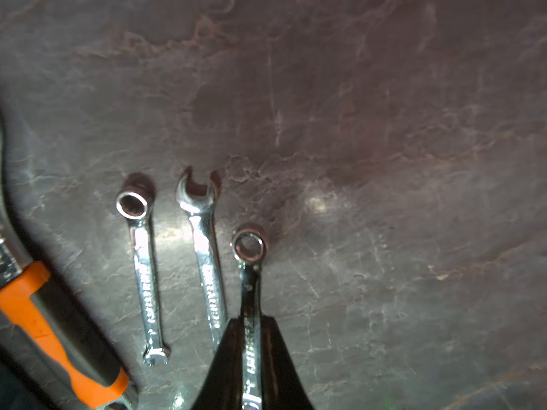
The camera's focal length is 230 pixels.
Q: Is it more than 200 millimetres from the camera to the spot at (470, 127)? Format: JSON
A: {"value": false}
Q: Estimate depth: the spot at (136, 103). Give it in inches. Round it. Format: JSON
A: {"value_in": 3}
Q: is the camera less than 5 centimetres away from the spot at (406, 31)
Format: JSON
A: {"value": false}
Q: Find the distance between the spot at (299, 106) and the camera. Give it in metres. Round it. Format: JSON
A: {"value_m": 0.08}
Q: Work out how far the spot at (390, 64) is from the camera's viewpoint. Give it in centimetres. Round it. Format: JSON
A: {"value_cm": 8}
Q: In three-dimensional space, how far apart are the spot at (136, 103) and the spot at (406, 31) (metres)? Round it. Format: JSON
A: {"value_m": 0.09}
